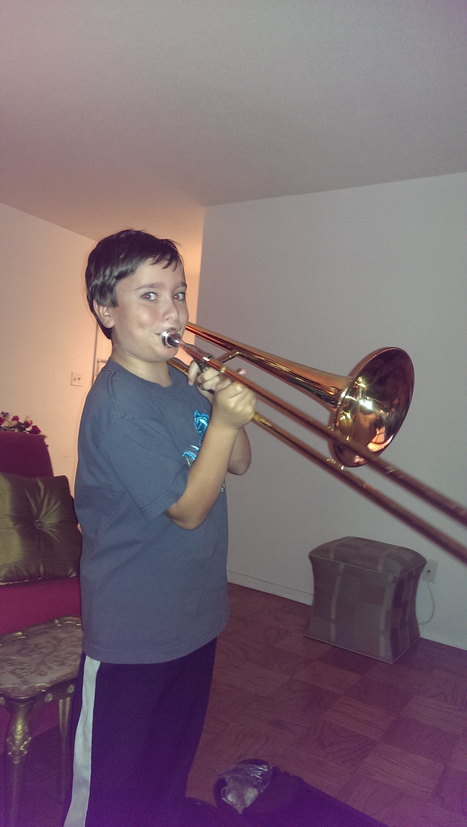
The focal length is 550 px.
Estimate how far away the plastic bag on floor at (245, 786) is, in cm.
125.1
